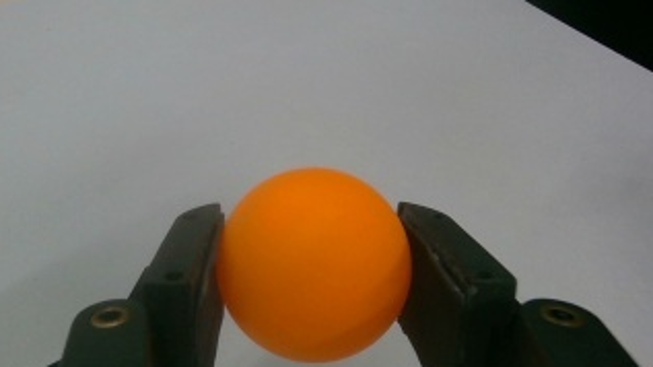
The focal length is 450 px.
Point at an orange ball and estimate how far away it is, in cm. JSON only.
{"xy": [316, 252], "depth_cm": 6.8}
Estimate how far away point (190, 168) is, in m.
0.212
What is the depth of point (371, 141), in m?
0.250
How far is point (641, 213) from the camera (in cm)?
26.2
